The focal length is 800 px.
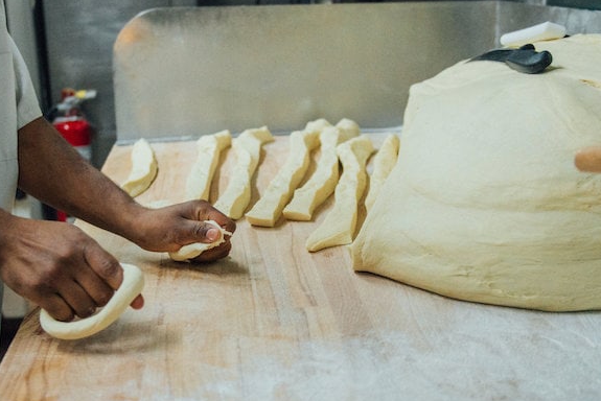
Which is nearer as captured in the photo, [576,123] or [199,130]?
[576,123]

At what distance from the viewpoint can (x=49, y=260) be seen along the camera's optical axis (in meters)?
1.02

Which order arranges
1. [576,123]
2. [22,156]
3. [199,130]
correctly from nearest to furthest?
[576,123] → [22,156] → [199,130]

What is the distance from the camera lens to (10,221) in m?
1.04

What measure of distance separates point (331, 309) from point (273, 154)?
1.11m

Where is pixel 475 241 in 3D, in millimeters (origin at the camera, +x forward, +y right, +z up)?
(1208, 260, -62)

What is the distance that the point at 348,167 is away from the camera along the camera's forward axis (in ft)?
6.24

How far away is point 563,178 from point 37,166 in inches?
35.5

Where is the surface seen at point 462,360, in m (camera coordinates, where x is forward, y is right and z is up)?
(1.01, 0.20, -0.20)

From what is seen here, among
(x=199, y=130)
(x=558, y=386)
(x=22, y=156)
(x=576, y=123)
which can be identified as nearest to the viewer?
(x=558, y=386)

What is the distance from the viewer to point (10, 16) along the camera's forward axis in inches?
116

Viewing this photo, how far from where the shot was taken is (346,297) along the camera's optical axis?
4.02 ft

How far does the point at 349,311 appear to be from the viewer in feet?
3.82

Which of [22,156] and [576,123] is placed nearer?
[576,123]

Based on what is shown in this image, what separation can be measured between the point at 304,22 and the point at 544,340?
1607 millimetres

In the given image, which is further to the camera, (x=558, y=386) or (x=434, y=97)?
(x=434, y=97)

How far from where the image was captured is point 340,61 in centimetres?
250

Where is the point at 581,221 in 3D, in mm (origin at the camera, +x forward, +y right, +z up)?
(1181, 408, -31)

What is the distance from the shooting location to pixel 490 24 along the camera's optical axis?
2514 mm

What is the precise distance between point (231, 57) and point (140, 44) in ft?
0.90

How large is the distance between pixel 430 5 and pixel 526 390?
5.83 ft

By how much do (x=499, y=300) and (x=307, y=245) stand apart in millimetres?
389

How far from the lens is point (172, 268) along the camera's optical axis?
135 cm
